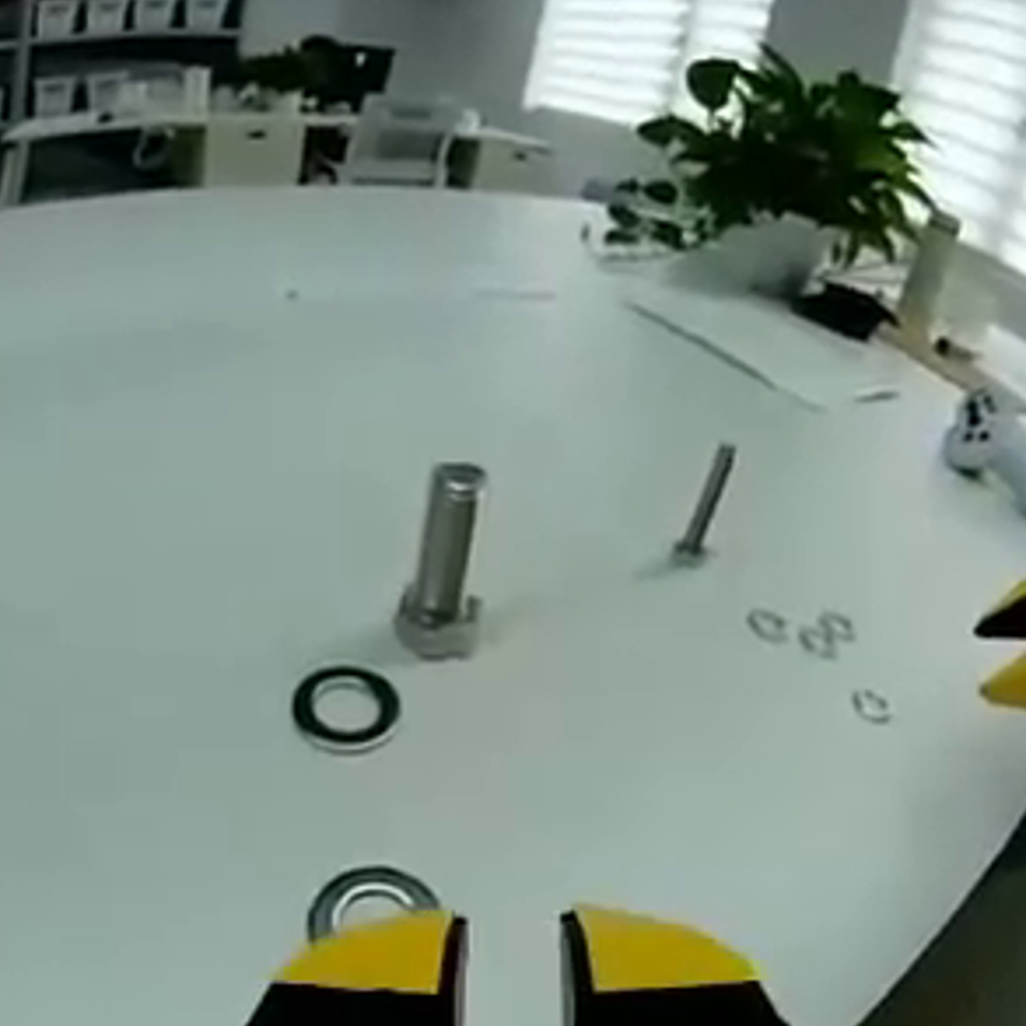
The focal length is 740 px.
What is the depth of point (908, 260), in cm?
104.1
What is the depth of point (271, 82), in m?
3.043
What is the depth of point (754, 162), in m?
0.841
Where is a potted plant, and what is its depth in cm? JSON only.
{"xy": [782, 145], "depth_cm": 80.9}
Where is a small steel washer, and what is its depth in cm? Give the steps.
Position in the image: (344, 740)
Edges: (292, 709), (397, 709)
Apparent size = 397 - 292 = 105 px
Physical size ≈ 3.5 cm
Depth = focal length * physical size / apparent size = 740 * 3.5 / 105 = 24.7 cm
